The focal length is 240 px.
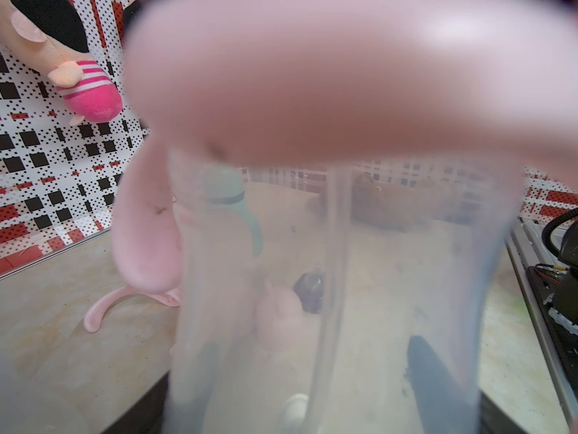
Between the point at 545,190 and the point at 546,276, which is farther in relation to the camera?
the point at 545,190

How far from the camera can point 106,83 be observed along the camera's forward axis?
0.416 meters

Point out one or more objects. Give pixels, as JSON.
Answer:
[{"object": "brown plush toy", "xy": [382, 203]}, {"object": "pink-ringed bottle", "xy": [337, 244]}]

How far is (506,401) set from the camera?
0.220 m

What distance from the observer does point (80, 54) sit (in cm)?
38.8

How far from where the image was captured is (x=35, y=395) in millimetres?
253

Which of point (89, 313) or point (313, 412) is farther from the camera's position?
point (89, 313)

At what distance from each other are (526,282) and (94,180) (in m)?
0.807

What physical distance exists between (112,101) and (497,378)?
63.6cm

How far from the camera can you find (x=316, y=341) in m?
0.141

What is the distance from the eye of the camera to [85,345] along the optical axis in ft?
0.969

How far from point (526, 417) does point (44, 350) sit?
494 millimetres

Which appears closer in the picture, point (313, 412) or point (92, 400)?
point (313, 412)

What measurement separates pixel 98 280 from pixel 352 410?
0.395 m

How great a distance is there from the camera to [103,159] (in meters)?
0.543

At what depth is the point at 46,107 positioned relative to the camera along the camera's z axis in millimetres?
454

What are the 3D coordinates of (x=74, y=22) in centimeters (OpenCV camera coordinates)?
(-30.3, -25.9, 37.7)

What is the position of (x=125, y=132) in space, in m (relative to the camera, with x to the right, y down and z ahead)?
(-0.350, -0.171, 0.565)
